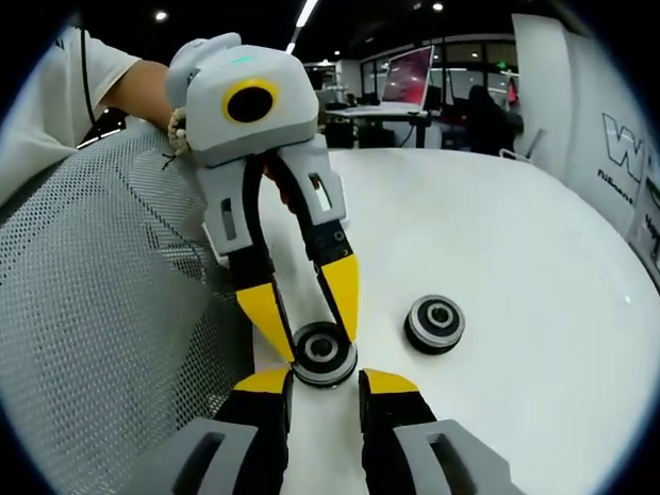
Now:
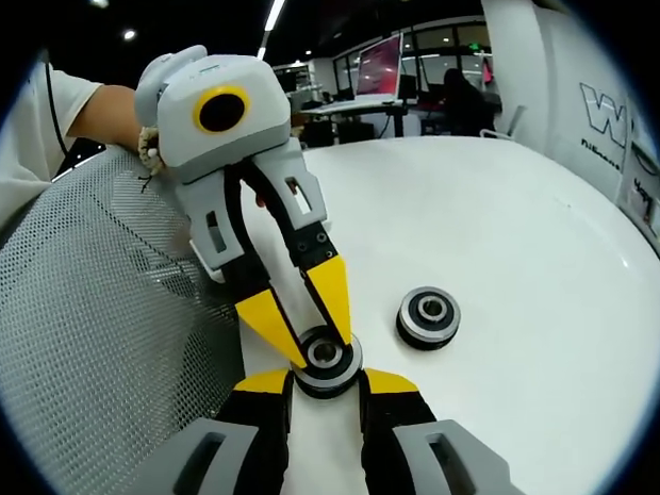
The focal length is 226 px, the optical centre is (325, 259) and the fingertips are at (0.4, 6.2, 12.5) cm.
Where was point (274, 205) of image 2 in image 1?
[294, 199]
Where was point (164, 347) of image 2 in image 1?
[171, 326]
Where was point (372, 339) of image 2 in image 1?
[378, 338]
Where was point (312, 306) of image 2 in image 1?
[321, 301]
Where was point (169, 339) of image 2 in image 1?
[177, 318]
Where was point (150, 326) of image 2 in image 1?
[159, 303]
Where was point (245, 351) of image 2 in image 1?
[253, 338]
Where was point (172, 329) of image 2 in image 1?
[180, 309]
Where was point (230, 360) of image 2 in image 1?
[236, 345]
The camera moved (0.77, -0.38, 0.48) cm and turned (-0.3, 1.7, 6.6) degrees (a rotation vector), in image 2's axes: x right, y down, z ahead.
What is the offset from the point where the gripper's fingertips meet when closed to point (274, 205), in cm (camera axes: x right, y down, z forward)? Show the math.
Match in image 1: (294, 199)
Lens distortion: too large to triangulate
Depth ≈ 13.3 cm
Right of the camera ≈ -3.2 cm
Down from the camera ≈ -3.3 cm
Offset = (right, down, depth) − fingertips = (-3.2, -3.3, 13.3) − (0.4, 6.2, 12.5) = (-3.6, -9.5, 0.8) cm
Between the fingers? no
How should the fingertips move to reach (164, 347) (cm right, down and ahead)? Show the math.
Match in image 1: (171, 326)
Lens distortion: too large to triangulate
Depth ≈ 13.1 cm
Right of the camera ≈ -12.4 cm
Down from the camera ≈ 6.8 cm
Offset = (right, down, depth) − fingertips = (-12.4, 6.8, 13.1) − (0.4, 6.2, 12.5) = (-12.8, 0.6, 0.6) cm
Between the fingers? no
